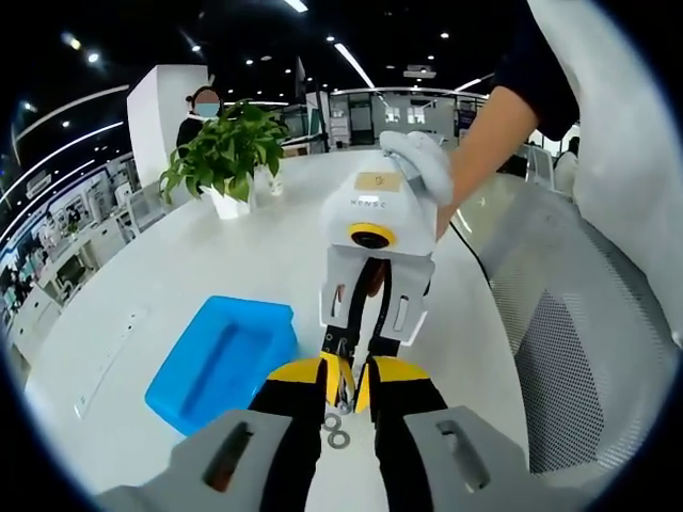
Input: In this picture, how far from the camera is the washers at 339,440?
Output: 14.8 centimeters.
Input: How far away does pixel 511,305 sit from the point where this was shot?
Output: 24.5 centimeters.
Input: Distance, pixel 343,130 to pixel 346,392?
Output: 634.8 centimeters.
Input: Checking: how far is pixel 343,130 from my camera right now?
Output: 543.4 centimeters.
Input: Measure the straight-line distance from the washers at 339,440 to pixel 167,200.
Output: 61.8 centimeters.
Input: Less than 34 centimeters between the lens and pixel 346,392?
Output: Yes.
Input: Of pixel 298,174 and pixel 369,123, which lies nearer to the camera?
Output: Pixel 298,174.
